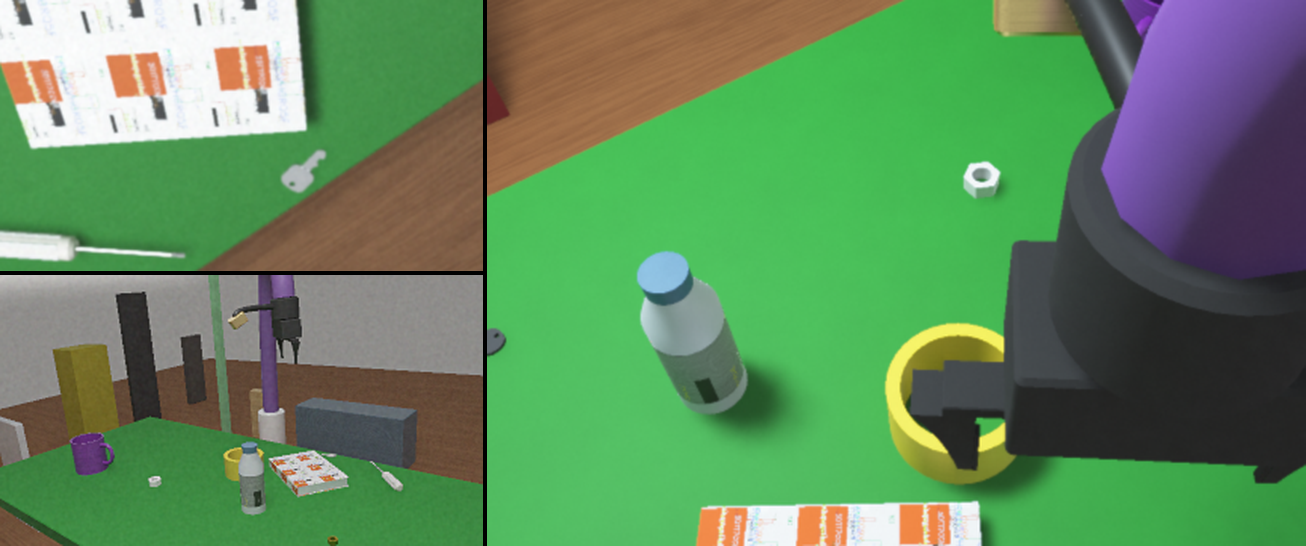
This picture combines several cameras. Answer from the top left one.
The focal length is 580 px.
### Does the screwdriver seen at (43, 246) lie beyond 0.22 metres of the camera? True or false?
True.

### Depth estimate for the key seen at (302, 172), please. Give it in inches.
15.5 inches, roughly.

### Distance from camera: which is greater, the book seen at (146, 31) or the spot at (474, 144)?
The spot at (474, 144) is more distant.

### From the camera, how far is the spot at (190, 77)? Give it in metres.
Somewhere near 0.351 metres.

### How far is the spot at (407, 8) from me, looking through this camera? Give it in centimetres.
Approximately 33.8 centimetres.

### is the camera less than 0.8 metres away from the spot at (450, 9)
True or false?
True.

